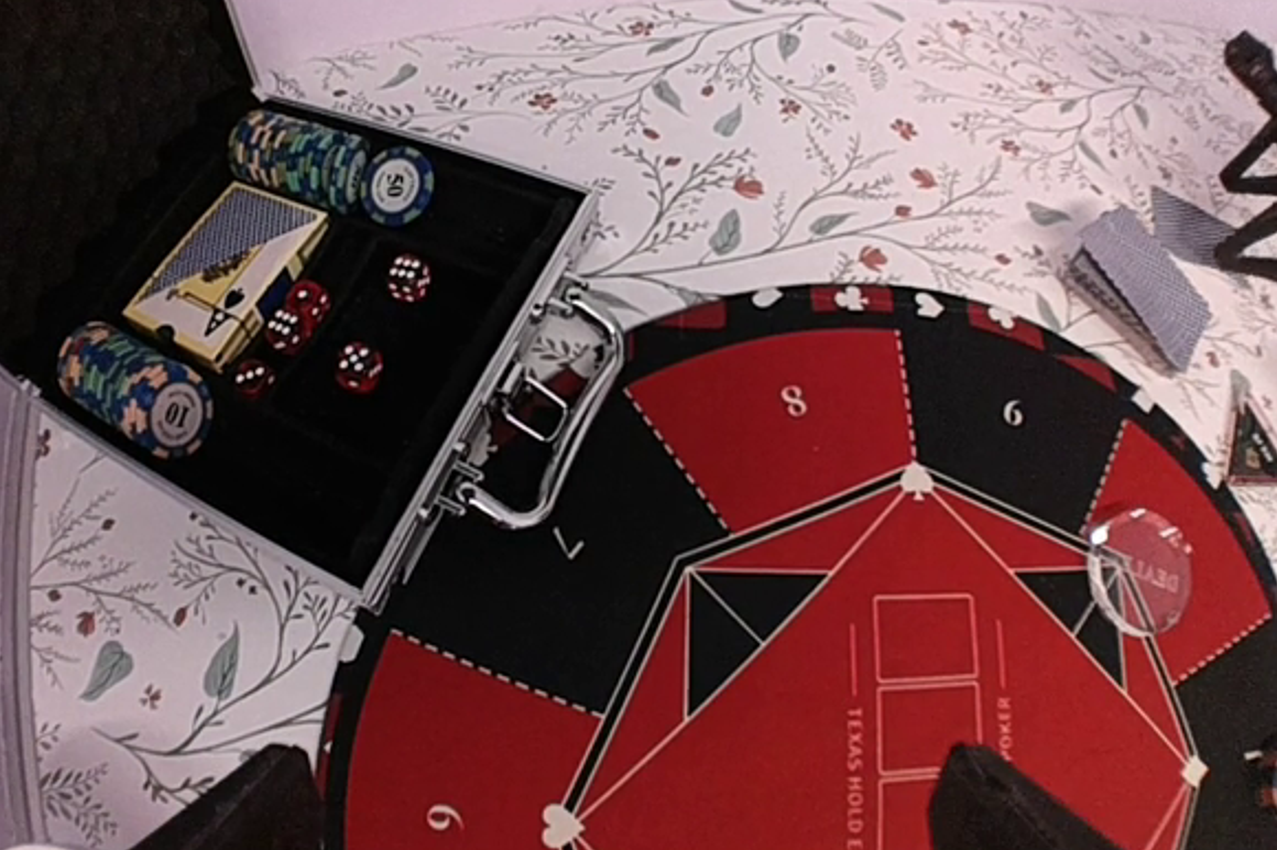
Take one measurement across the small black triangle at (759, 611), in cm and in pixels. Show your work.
Real size ≈ 2.4 cm
Edges: (759, 573), (759, 635)
Size in pixels = 635 − 573 = 62 px
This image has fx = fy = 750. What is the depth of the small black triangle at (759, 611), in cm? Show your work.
Depth = focal length × real size / size in pixels = 750 × 2.4 / 62 = 29.0 cm
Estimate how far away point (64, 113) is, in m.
0.245
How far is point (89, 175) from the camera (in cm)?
27.5
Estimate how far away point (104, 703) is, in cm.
25.3
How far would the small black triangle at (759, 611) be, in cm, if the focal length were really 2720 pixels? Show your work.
Depth = focal length × real size / size in pixels = 2720 × 2.4 / 62 = 105.3 cm
